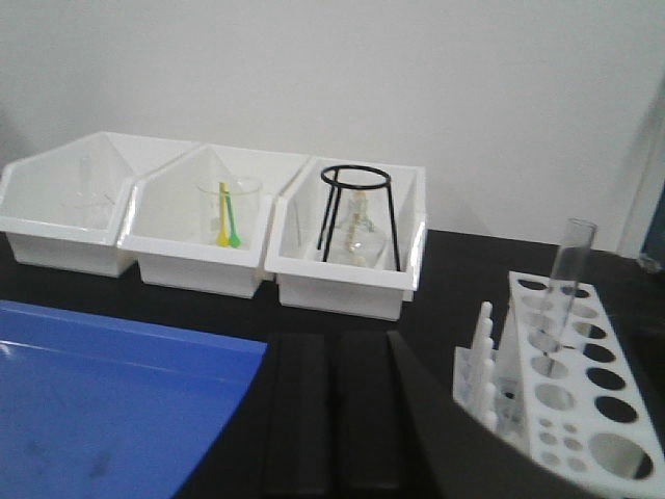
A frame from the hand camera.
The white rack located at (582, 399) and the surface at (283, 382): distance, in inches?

11 inches

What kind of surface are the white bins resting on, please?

A black tabletop

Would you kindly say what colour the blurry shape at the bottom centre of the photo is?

The blurry shape is black.

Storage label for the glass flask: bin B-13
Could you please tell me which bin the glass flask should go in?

The glass flask should go in bin B-13.

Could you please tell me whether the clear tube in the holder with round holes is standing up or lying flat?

The clear tube is standing up.

